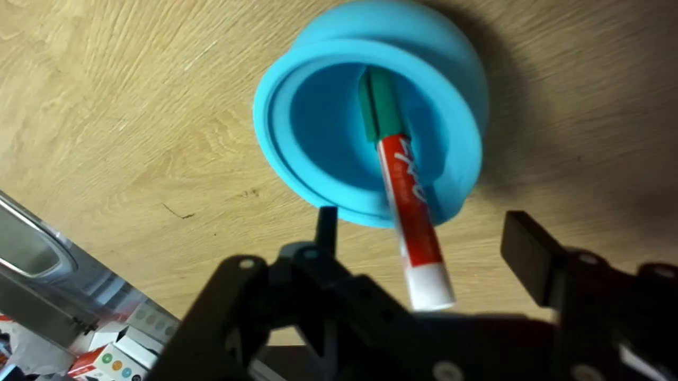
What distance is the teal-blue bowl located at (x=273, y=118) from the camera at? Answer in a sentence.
The depth is 184 mm.
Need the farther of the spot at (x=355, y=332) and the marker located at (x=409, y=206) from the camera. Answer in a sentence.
The marker located at (x=409, y=206) is farther.
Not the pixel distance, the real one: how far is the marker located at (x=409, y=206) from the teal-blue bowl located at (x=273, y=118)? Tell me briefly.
Around 76 mm, point to point.
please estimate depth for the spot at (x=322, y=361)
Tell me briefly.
108 mm.
